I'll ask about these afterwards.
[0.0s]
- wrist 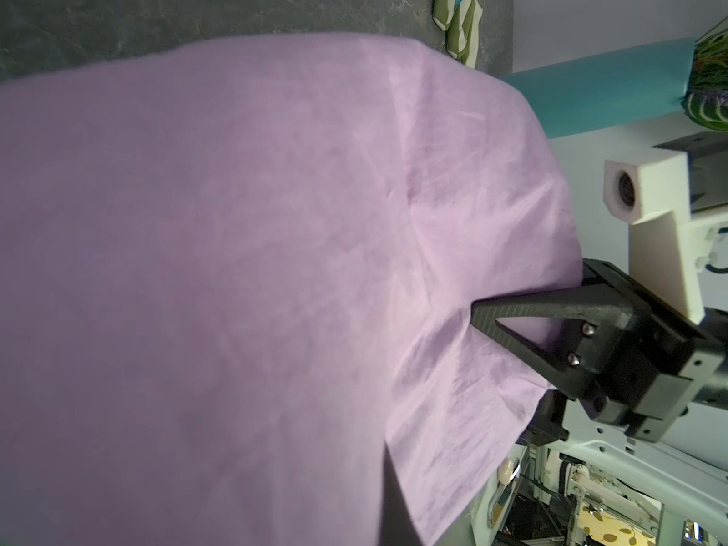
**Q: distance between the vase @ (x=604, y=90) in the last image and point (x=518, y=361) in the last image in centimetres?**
approx. 40 cm

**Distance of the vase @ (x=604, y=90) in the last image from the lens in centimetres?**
approx. 41 cm

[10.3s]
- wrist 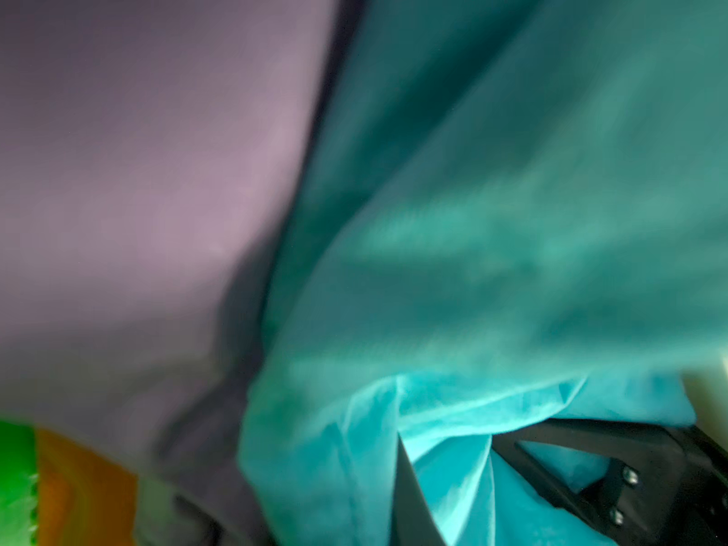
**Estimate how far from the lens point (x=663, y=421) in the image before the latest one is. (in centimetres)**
approx. 18 cm

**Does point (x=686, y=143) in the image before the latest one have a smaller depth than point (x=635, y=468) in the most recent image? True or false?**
false

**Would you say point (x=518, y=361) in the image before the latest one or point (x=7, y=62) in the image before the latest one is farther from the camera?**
point (x=518, y=361) in the image before the latest one

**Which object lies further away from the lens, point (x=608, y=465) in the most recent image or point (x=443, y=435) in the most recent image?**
point (x=608, y=465) in the most recent image

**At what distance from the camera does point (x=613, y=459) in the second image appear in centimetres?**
approx. 15 cm

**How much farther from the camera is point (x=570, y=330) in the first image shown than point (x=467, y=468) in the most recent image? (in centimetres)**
5 cm

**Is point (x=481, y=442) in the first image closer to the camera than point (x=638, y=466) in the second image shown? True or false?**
false

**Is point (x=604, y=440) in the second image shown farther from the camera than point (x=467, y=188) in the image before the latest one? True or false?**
true

